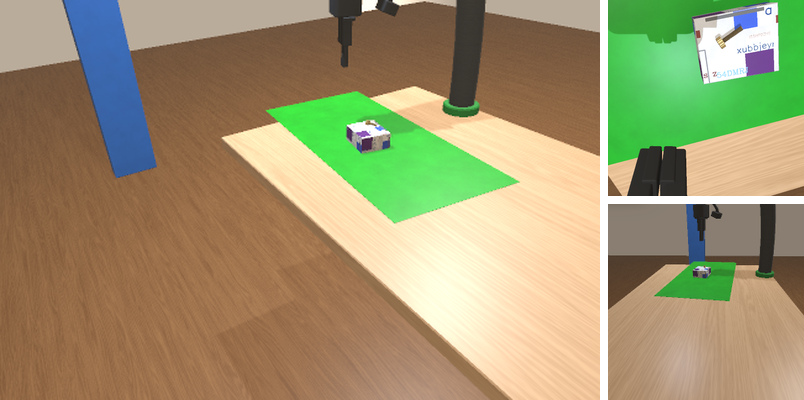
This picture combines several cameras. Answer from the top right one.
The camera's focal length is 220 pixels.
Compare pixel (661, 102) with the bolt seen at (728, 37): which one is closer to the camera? The bolt seen at (728, 37).
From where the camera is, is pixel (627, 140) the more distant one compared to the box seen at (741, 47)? Yes.
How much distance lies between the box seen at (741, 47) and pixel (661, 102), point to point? 12.4 centimetres.
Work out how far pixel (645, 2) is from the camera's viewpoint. 23.8 centimetres.
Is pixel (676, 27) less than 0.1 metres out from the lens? No.
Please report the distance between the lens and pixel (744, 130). 32.2 centimetres.
